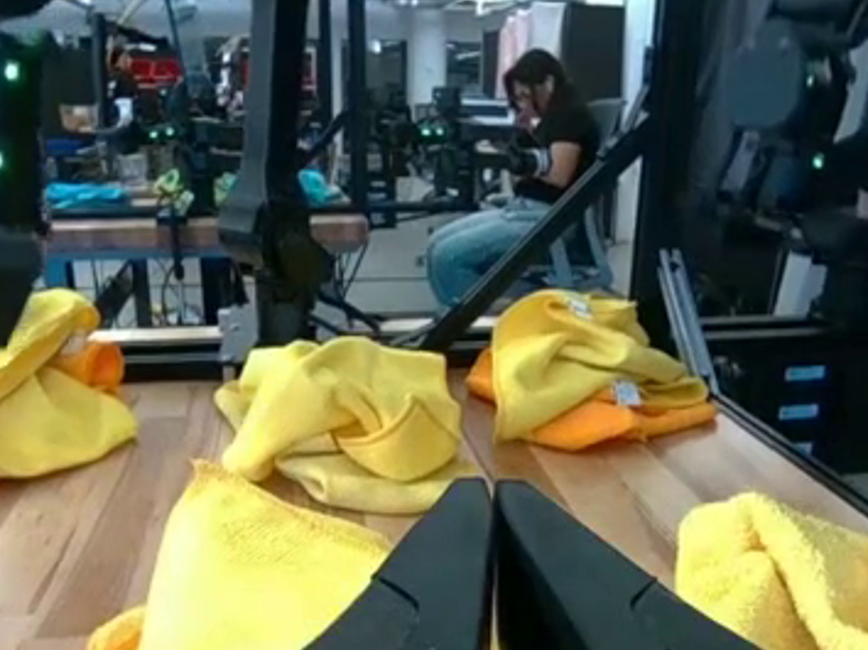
Teleop check — nudging the hand 31 cm forward, would it still be short of the yellow towel at x=820, y=592?
no
What's the planar correction from the current tool axis to the yellow towel at x=820, y=592 in centimeters? Round it.
That's 16 cm right and 15 cm down.
